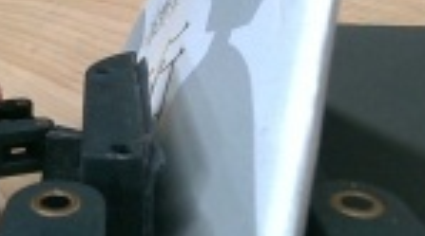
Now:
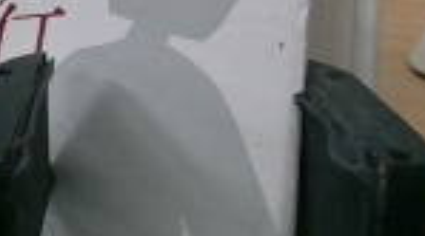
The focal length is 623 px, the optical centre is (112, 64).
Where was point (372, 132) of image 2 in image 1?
on the gripper
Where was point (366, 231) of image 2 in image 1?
on the gripper
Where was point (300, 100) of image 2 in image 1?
moved
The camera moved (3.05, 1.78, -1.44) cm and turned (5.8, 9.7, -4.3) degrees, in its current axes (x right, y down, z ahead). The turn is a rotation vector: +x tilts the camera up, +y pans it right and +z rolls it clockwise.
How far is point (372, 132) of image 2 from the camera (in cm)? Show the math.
Same point in image 1: it moves with the camera, so can't triangulate
Depth by eye ≈ 7.2 cm
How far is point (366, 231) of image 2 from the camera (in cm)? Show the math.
Same point in image 1: it moves with the camera, so can't triangulate
Depth by eye ≈ 6.8 cm
